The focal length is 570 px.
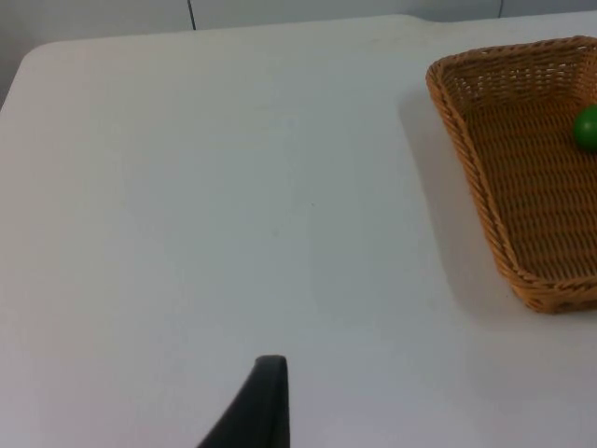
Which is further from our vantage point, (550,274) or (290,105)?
(290,105)

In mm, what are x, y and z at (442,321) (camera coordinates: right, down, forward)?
(112, 69, 457)

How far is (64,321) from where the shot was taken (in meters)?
0.472

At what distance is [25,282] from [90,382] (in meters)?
0.125

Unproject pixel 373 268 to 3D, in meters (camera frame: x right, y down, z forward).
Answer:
(0.062, 0.029, 0.495)

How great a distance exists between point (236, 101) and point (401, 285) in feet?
1.025

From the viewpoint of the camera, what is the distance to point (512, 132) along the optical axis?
0.587 meters

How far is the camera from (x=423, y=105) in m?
0.641

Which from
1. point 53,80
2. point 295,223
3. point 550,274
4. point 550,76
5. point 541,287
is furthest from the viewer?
point 53,80

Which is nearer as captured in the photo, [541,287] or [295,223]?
[541,287]

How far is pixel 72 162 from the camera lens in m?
0.605

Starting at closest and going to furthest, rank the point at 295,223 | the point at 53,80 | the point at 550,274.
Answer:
the point at 550,274 → the point at 295,223 → the point at 53,80

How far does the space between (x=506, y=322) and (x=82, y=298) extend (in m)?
0.349

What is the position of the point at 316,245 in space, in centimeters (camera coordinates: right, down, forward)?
(1.3, 1.0, 51.5)

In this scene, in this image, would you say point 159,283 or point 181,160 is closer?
point 159,283

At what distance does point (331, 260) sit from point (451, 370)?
0.448ft

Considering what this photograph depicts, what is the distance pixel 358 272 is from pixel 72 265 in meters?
0.254

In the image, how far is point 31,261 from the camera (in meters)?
0.517

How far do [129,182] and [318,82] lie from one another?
0.253 meters

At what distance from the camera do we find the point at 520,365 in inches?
16.90

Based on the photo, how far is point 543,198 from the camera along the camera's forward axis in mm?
524

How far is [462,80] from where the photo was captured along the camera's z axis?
59.6 centimetres

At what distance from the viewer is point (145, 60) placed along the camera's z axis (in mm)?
731
